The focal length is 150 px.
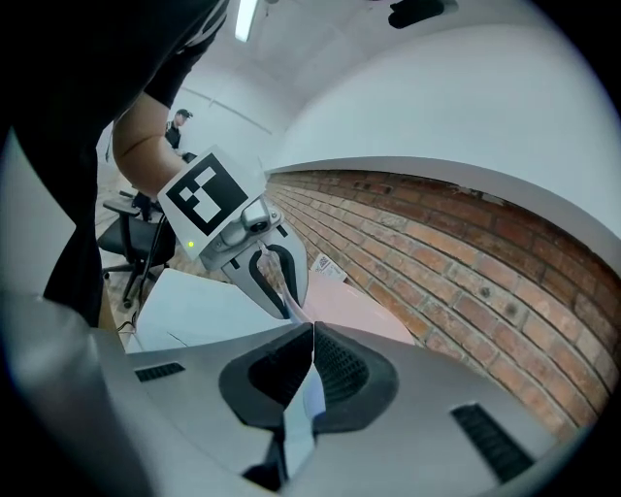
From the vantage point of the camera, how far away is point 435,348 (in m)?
0.28

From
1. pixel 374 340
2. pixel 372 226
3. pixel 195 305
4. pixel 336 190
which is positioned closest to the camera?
pixel 374 340

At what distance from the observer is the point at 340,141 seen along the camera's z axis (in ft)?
2.34

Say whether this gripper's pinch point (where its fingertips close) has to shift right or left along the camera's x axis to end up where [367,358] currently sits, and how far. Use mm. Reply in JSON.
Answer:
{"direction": "right", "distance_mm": 32}

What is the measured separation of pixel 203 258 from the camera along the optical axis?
13.9 centimetres

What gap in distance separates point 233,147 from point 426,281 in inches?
133.00

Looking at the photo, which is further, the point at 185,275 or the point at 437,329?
the point at 185,275

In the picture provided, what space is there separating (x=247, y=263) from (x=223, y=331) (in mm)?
347

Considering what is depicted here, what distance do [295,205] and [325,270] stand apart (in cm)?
78.3

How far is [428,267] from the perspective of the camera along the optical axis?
0.37 metres

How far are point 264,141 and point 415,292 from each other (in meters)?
3.34

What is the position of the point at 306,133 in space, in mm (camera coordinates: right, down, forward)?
(-76, -1191, 1293)

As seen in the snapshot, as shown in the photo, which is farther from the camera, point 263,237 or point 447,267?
point 447,267

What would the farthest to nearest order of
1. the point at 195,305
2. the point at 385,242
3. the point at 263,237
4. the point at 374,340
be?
the point at 385,242, the point at 195,305, the point at 263,237, the point at 374,340

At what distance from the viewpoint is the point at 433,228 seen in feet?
1.27

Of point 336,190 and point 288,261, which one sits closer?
point 288,261

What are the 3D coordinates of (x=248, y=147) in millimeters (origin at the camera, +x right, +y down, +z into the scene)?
(-1260, -1988, 2408)

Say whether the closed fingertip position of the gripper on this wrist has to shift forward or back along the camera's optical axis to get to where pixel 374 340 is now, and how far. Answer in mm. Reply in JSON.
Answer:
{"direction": "back", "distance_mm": 32}

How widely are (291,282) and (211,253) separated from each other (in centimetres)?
10.1

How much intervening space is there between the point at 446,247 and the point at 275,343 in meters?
0.49

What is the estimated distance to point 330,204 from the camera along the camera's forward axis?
84.8cm

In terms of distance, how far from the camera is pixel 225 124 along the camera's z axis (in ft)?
6.83

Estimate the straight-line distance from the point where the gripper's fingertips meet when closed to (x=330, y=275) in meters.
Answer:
0.51

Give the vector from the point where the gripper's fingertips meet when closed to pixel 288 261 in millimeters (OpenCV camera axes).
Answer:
(-24, -37, 76)

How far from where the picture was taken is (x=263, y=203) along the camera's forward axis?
0.13m

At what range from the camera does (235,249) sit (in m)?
0.15

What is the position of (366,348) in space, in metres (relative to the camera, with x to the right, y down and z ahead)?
(0.027, 0.051, 0.064)
